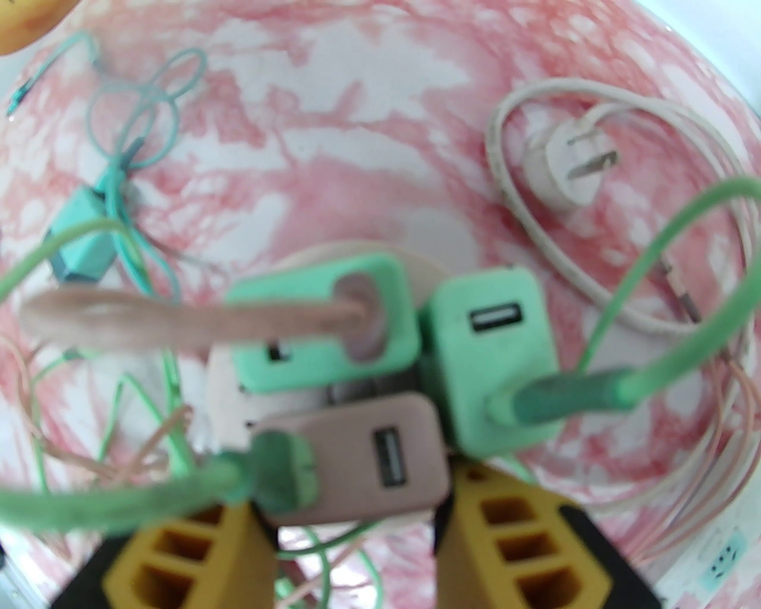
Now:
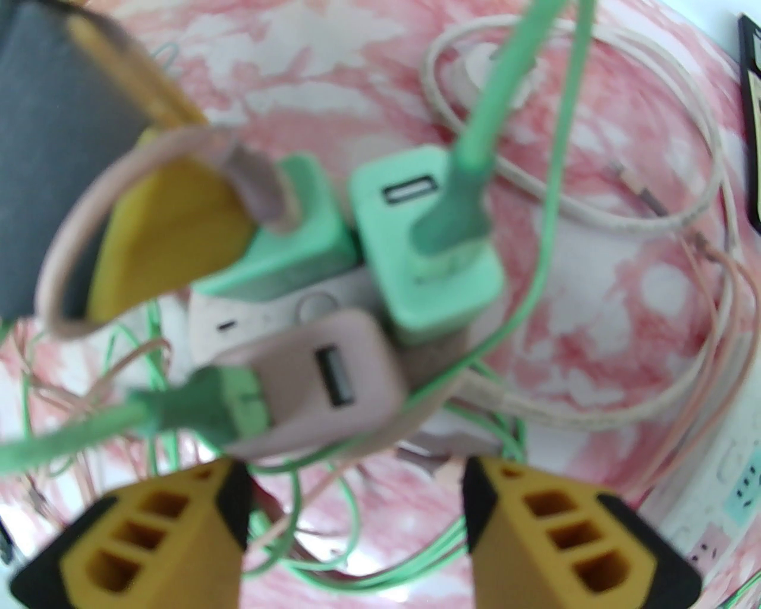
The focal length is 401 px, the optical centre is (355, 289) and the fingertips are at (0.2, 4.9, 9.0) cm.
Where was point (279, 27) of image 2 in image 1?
[324, 50]
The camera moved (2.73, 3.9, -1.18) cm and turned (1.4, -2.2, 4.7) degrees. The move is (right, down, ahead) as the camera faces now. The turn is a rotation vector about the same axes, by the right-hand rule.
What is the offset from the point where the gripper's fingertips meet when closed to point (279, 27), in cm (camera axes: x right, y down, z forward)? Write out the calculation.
Match in image 1: (324, 50)
Lens distortion: too large to triangulate
Estimated depth: about 20.1 cm
Right of the camera: about -4.7 cm
Down from the camera: about -16.2 cm
Offset = (right, down, depth) - fingertips = (-4.7, -16.2, 20.1) - (0.2, 4.9, 9.0) = (-4.9, -21.1, 11.1) cm
If I closed now, would that point be between the fingertips? no
